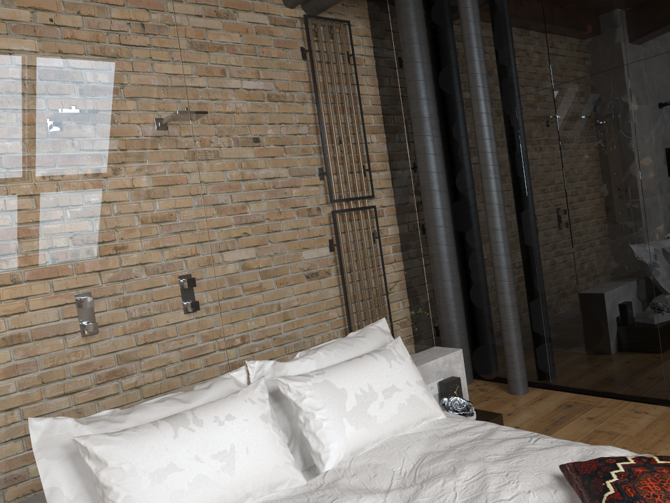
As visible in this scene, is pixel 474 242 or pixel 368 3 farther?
pixel 474 242

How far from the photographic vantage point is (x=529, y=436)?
2.32 metres

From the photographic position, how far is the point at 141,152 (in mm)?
2482

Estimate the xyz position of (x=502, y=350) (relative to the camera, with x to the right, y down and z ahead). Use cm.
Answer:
(124, 73, 429)

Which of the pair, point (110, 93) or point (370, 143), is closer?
point (110, 93)

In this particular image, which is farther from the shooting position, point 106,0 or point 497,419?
point 497,419

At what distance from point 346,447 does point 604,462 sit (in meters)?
0.94

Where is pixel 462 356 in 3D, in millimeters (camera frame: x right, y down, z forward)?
(751, 620, 3426)

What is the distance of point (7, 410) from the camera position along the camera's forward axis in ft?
6.93

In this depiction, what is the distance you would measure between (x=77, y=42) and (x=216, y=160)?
0.74 meters

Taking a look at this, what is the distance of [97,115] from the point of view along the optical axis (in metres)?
2.37

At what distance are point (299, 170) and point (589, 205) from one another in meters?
1.89

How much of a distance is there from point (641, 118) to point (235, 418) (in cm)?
281

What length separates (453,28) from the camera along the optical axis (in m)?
4.22

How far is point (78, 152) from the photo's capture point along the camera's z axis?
91.3 inches

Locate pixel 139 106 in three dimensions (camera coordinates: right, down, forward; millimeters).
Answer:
(-839, -621, 2485)

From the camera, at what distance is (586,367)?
12.5 feet

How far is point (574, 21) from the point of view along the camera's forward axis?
11.6ft

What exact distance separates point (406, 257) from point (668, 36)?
6.13ft

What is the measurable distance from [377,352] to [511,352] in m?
1.66

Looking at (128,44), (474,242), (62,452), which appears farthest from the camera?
(474,242)

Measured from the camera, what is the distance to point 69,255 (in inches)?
89.5

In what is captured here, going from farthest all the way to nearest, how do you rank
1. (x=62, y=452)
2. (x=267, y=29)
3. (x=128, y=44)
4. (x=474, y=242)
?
(x=474, y=242)
(x=267, y=29)
(x=128, y=44)
(x=62, y=452)
